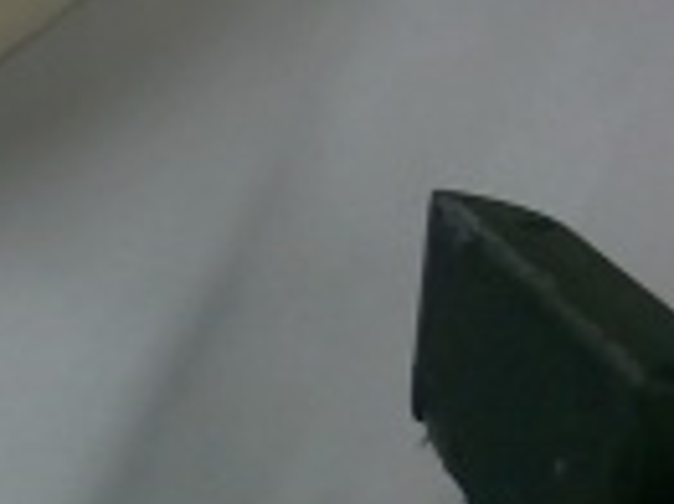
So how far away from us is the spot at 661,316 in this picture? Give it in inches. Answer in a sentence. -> It's 3.3 in away.
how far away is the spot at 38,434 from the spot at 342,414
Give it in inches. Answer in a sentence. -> My estimate is 1.6 in.
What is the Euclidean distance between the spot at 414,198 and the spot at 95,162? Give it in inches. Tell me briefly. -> Roughly 1.7 in in a straight line.
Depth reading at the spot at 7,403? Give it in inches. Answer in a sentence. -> It's about 5.7 in away.
